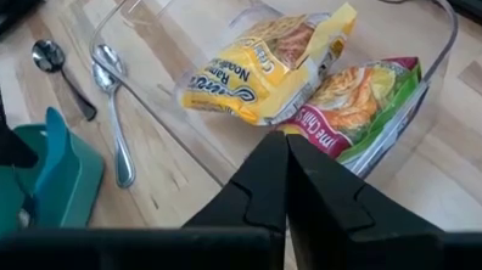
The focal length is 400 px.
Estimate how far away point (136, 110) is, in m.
0.43
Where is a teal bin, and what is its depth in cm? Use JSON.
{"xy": [72, 173], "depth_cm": 37.9}
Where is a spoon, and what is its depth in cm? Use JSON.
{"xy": [107, 80], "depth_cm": 45.5}
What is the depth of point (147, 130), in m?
0.41
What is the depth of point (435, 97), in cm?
30.6
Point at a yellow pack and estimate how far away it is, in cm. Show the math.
Location: (262, 78)
Edge pixels: (223, 111), (347, 5)
Size in pixels = sqrt((347 - 223)^2 + (111 - 5)^2) = 163 px
True size: about 11.3 cm
Distance = focal length * true size / size in pixels = 400 * 11.3 / 163 = 27.7 cm
